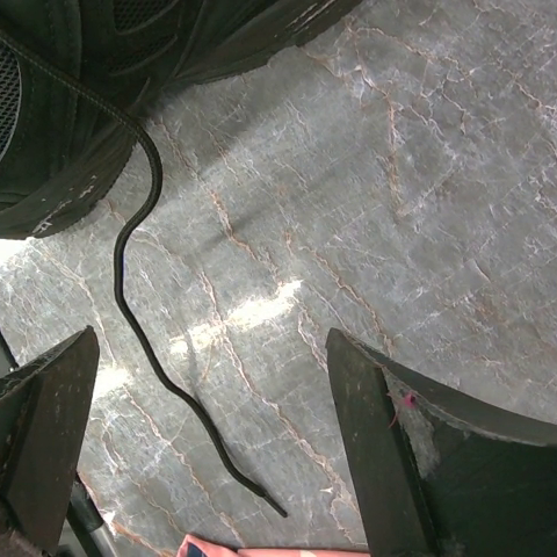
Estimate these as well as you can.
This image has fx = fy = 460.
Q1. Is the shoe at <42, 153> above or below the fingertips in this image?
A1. above

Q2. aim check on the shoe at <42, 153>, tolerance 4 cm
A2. no

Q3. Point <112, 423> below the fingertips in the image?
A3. yes

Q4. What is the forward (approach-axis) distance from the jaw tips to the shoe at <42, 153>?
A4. 0.062 m

